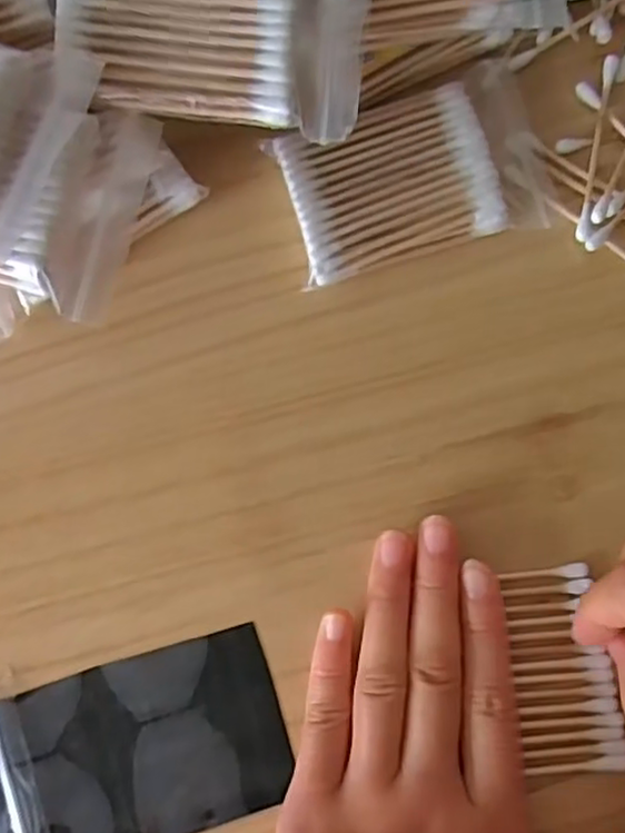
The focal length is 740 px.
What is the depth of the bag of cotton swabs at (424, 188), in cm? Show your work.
Opposite edges: (295, 216), (536, 139)
Real size ≈ 9.0 cm
Size in pixels = √((536 − 295)² + (216 − 139)²) = 253 px
Depth = focal length × real size ÷ size in pixels = 740 × 9.0 ÷ 253 = 26.3 cm
